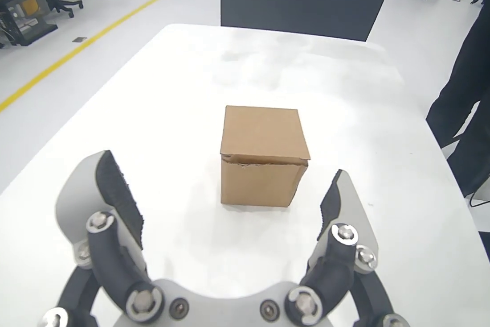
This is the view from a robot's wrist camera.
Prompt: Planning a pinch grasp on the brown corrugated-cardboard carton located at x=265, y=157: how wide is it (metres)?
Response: 0.078

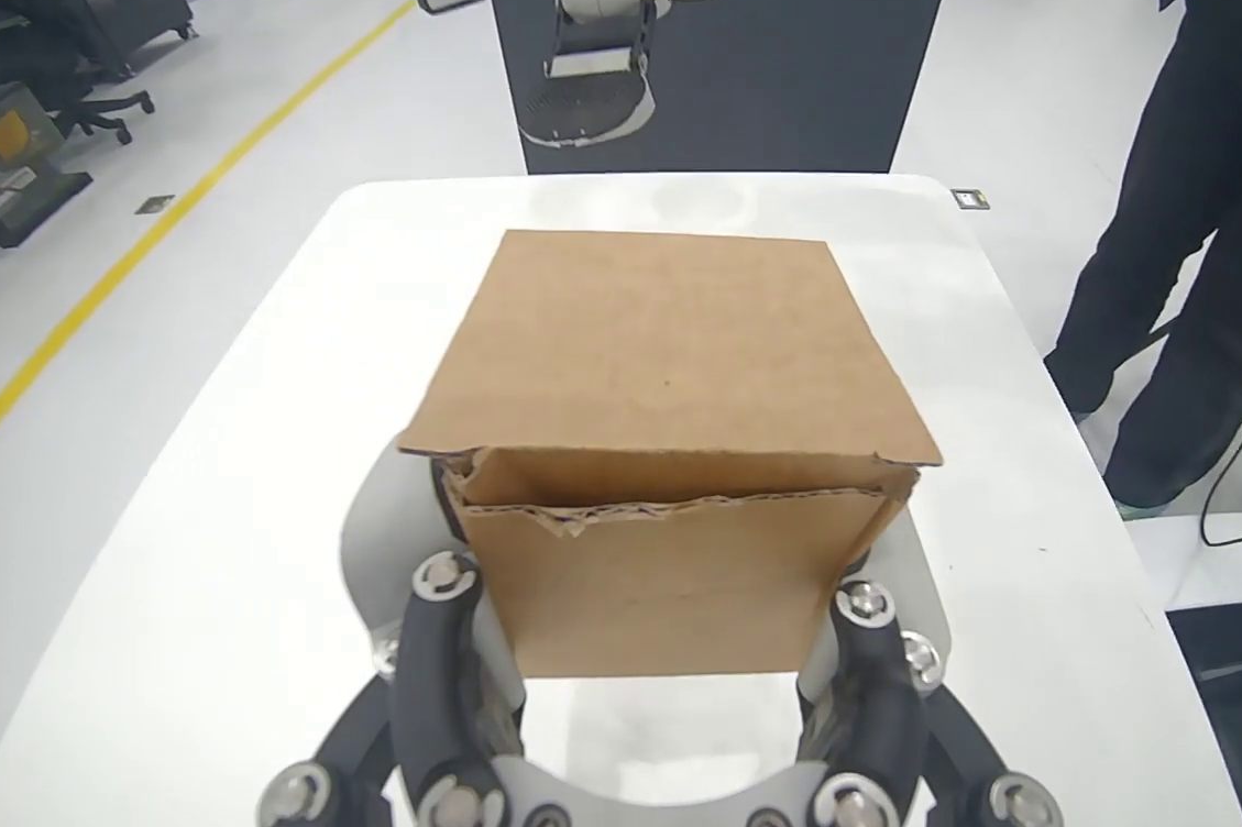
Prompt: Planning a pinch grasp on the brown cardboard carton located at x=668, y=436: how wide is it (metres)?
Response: 0.081

